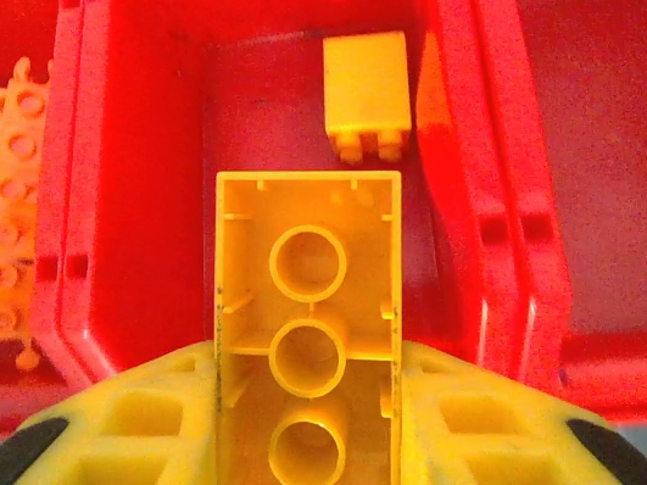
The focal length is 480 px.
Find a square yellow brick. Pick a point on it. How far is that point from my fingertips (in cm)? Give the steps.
Where the fingertips would meet: pixel (316, 367), depth: about 9.3 cm
Square yellow brick: pixel (364, 67), depth: about 18.1 cm
Forward = object depth - fingertip depth = 18.1 - 9.3 = 8.8 cm
Right of the fingertips: about 1.9 cm
Down from the fingertips: about -8.1 cm
Straight-line distance = sqrt(forward^2 + right^2 + down^2) = sqrt(8.8^2 + 1.9^2 + (-8.1)^2) = 12.1 cm
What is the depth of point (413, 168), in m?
0.201
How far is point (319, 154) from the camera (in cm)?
21.0
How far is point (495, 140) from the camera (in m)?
0.124
